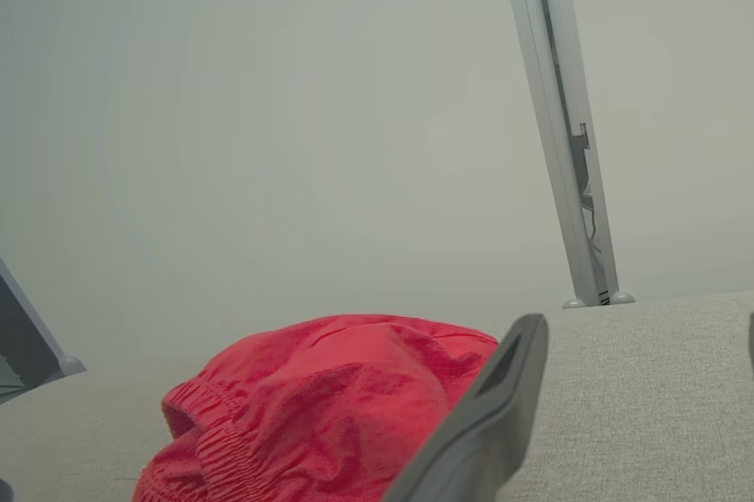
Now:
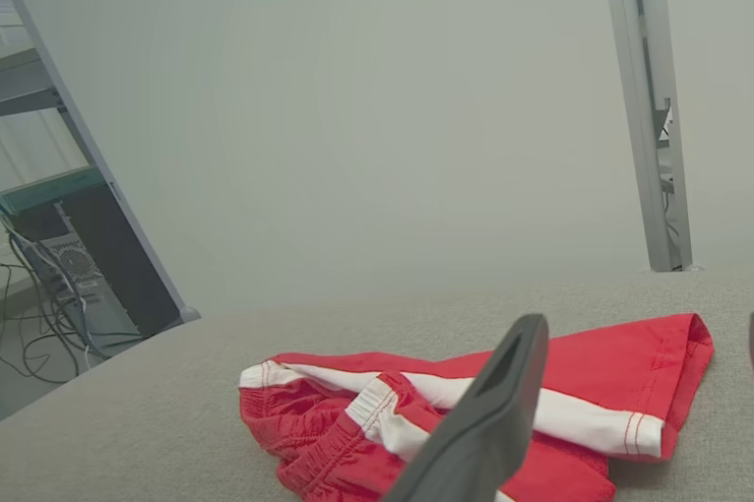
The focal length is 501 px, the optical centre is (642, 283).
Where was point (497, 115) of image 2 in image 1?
[402, 141]
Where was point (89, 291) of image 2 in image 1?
out of view
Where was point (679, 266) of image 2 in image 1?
[605, 292]
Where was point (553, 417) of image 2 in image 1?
out of view
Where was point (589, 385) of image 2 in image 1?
hidden
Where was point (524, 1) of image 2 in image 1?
[426, 22]
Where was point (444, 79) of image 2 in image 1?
[342, 104]
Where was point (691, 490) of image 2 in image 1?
out of view
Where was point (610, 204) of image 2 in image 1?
[529, 232]
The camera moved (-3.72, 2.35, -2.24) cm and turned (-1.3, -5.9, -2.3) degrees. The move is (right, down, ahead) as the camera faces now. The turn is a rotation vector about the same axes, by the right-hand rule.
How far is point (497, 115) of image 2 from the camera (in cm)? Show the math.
Match in image 1: (402, 141)
Lens distortion: small
Without the rotation = (402, 141) rotated by (1.3, 5.9, 2.3) degrees = (467, 127)
Disparity in x = 467 − 497 = -30 px
Pixels from centre = 467 − 642 = -175 px
Depth = (focal length × move right − pixels from centre × move ahead) / disparity = (501 × (-3.72) − (-175) × (-2.24)) / (-30) = (-1863.72 − 392) / (-30) = -2255.72 / (-30) = 75.2 cm
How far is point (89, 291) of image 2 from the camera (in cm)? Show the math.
Match in image 1: out of view, so can't triangulate
Depth ≈ 121.7 cm
